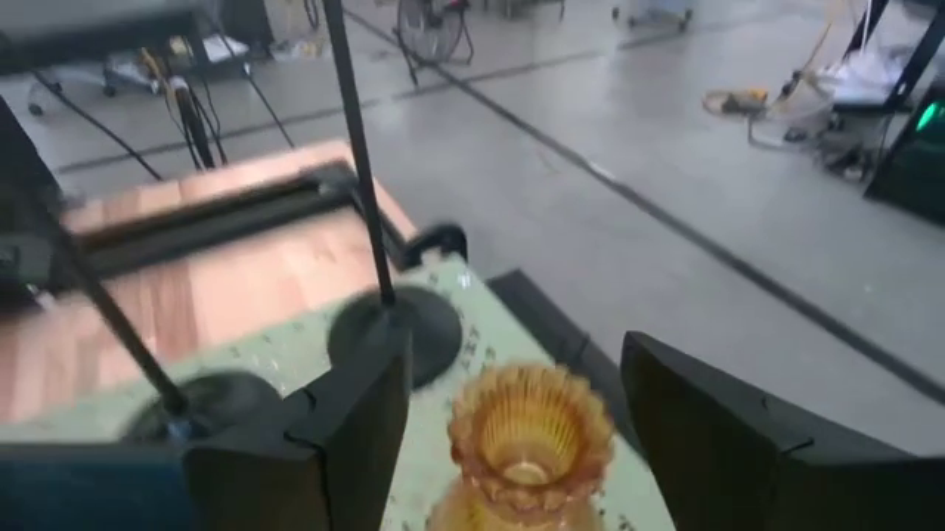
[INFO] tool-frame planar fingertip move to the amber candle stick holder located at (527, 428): Right 0.003 m and down 0.020 m
